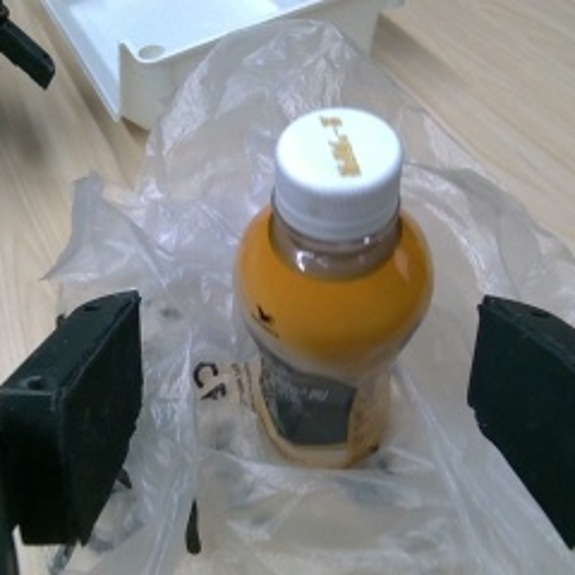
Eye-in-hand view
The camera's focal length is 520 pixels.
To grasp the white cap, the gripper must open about 3 centimeters.
